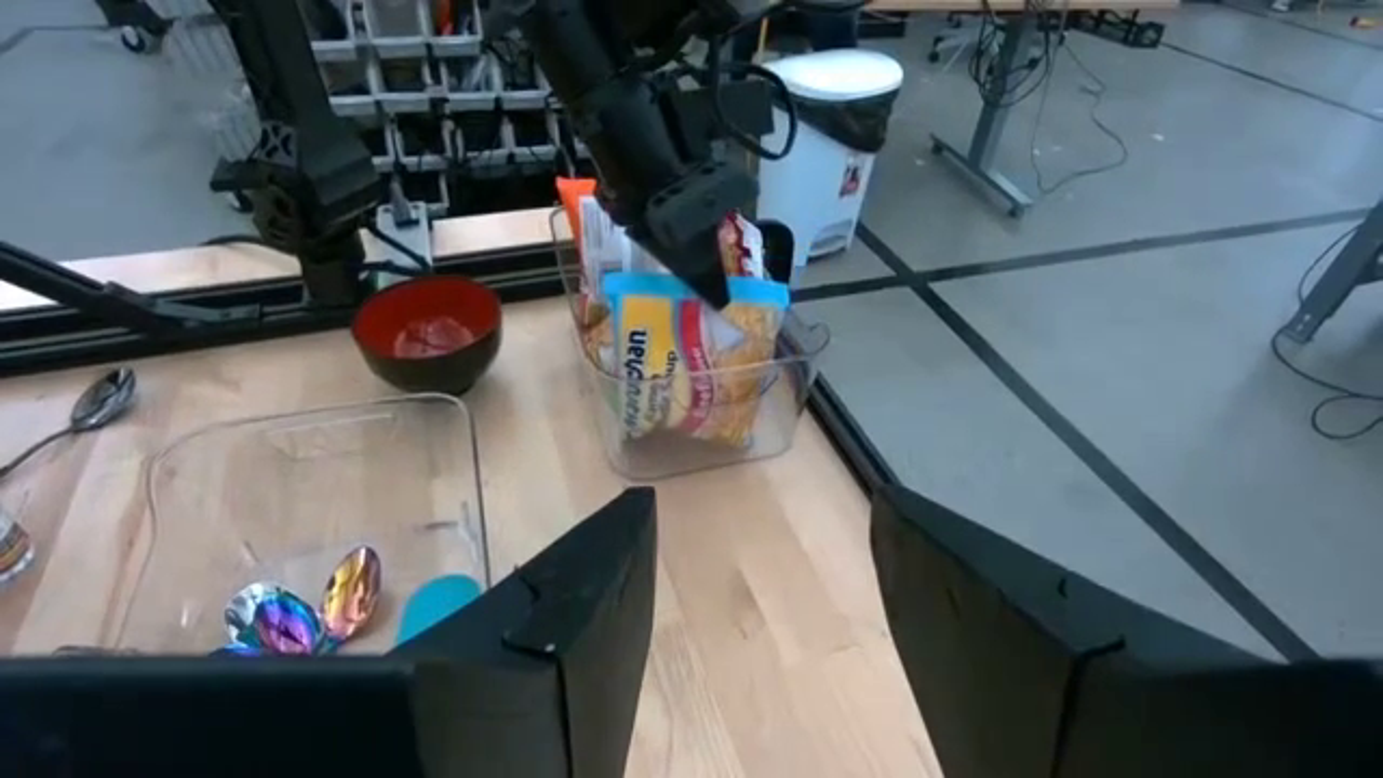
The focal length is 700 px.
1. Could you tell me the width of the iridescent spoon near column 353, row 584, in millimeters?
32 millimeters
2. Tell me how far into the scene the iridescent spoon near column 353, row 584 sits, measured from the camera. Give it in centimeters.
Looks like 41.4 centimeters.
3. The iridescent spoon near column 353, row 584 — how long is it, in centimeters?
It's 5.2 centimeters long.
